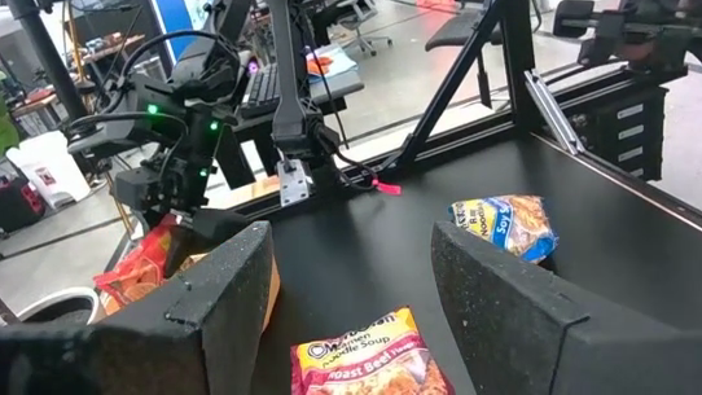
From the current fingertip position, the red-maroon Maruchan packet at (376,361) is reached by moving 45 millimetres to the right, 239 millimetres down and 197 millimetres forward.
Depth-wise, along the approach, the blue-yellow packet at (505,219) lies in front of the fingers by 329 millimetres.
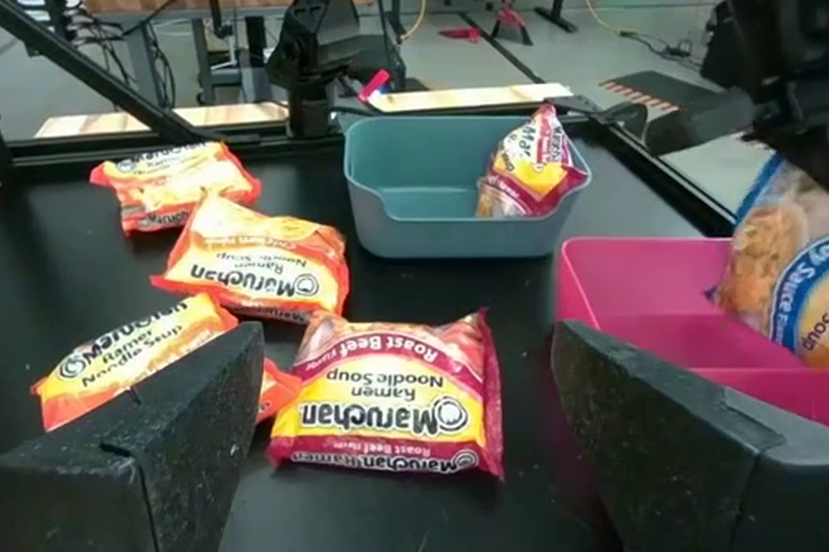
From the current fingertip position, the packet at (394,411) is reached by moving 0 millimetres to the left, 131 millimetres down and 161 millimetres forward.
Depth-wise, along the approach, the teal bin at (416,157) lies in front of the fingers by 444 millimetres.
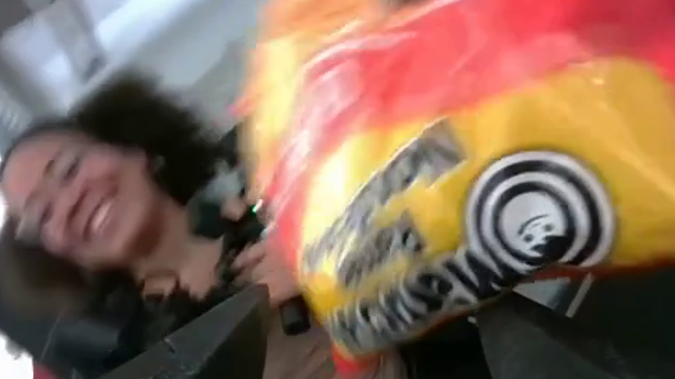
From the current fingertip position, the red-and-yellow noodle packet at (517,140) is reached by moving 19 millimetres to the right, 43 millimetres up and 19 millimetres back.
